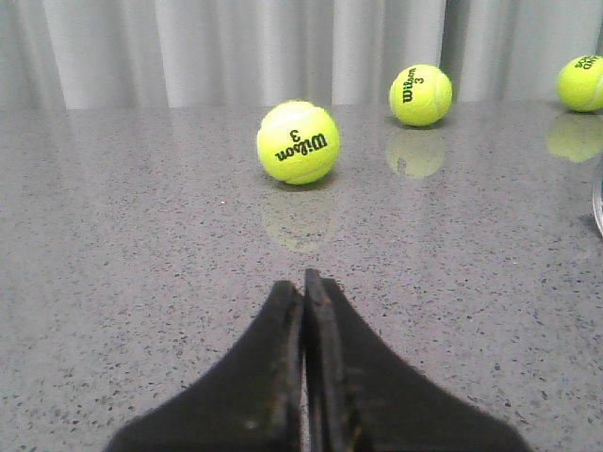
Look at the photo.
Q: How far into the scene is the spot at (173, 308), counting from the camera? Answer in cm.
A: 23.8 cm.
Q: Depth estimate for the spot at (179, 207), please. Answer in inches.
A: 13.7 in.
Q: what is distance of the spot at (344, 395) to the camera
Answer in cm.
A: 6.4 cm.
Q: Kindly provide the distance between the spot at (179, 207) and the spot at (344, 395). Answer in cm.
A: 30.0 cm.
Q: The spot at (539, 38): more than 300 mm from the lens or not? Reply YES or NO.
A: YES.
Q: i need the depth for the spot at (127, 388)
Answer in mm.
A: 192 mm.
